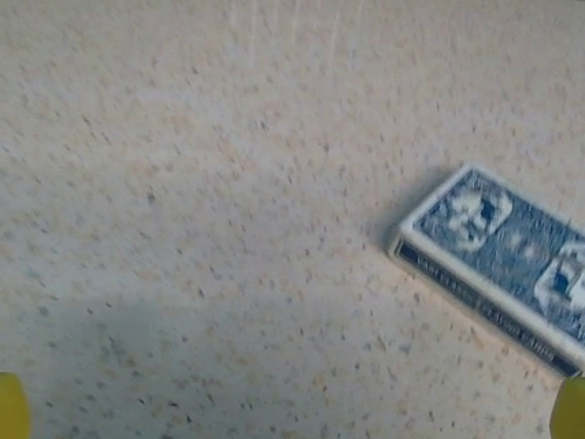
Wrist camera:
(1) does pixel [244, 309] exceed 100 mm in distance from the camera
Solution: yes
(2) does pixel [584, 121] exceed 700 mm in distance from the camera
Solution: no
(3) does pixel [293, 380] exceed 350 mm in distance from the camera
Solution: no
(4) does pixel [287, 56] exceed 760 mm in distance from the camera
Solution: no
(5) does pixel [147, 296] exceed 100 mm in distance from the camera
Solution: yes
(6) does pixel [234, 18] exceed 800 mm in distance from the camera
Solution: no
